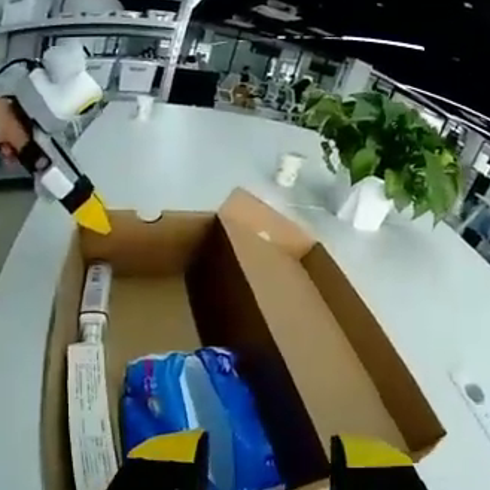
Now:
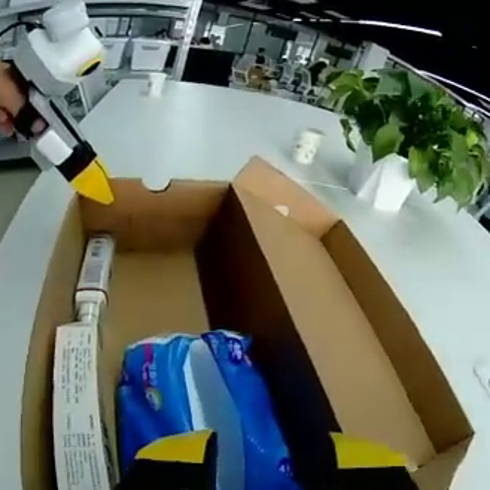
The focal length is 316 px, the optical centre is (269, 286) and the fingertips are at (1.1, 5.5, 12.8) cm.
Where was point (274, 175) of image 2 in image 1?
[256, 204]
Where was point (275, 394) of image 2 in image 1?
[259, 401]
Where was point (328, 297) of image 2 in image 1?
[306, 315]
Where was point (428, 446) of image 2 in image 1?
[403, 445]
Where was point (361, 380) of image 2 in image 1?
[338, 388]
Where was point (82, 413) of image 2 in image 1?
[95, 419]
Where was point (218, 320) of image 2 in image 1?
[208, 338]
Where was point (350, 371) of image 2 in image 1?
[328, 380]
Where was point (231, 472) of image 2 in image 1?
[222, 466]
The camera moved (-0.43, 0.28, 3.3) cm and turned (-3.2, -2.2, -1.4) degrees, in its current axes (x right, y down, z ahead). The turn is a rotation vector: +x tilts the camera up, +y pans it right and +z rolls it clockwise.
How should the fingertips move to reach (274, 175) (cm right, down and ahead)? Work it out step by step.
In image 1: (256, 204)
Lens distortion: too large to triangulate
Depth ≈ 32.1 cm
Right of the camera ≈ 0.6 cm
Down from the camera ≈ -11.9 cm
Offset = (right, down, depth) - fingertips = (0.6, -11.9, 32.1) - (1.1, 5.5, 12.8) = (-0.5, -17.4, 19.3) cm
Is that point where the fingertips would close? no
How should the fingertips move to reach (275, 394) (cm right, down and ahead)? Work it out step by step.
In image 1: (259, 401)
Lens distortion: too large to triangulate
Depth ≈ 19.7 cm
Right of the camera ≈ 0.4 cm
Down from the camera ≈ 7.0 cm
Offset = (right, down, depth) - fingertips = (0.4, 7.0, 19.7) - (1.1, 5.5, 12.8) = (-0.7, 1.5, 6.9) cm
Is that point where the fingertips would close? no
